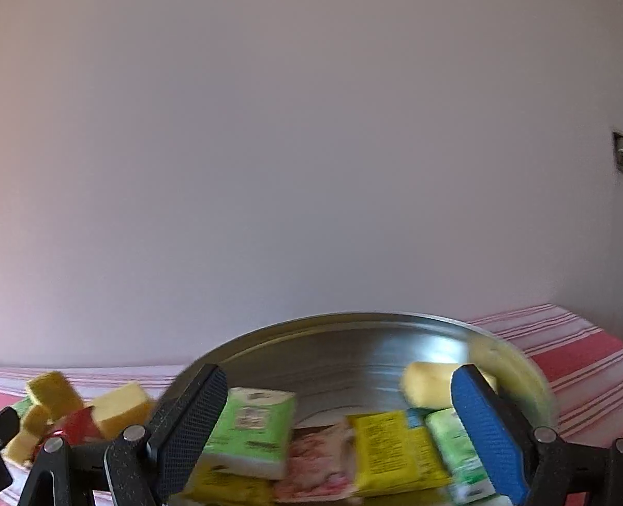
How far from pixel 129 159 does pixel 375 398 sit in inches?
16.40

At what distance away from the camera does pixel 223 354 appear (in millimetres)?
308

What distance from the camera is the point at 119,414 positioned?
247 millimetres

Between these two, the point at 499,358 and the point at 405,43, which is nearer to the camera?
the point at 499,358

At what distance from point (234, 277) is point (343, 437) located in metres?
0.25

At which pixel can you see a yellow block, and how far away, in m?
(424,384), 0.253 m

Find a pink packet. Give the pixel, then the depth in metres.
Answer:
(320, 462), 0.213 metres

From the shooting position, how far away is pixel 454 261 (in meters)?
0.44

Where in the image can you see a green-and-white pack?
(455, 450)

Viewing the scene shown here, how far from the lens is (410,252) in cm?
43.1

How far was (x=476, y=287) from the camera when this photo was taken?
455 millimetres

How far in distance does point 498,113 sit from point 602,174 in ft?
1.03

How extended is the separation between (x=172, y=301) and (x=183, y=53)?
33.6 centimetres

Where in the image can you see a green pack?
(251, 431)

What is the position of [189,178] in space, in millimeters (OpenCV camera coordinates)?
(-156, -95, 379)

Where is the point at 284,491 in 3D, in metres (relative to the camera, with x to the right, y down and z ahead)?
(-0.024, 0.176, 0.189)

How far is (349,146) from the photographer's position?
0.39 m

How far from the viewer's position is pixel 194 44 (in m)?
0.34

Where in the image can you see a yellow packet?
[393, 448]

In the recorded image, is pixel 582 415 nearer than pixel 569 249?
Yes

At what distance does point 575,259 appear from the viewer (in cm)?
47.2

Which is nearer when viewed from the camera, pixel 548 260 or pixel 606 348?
pixel 606 348
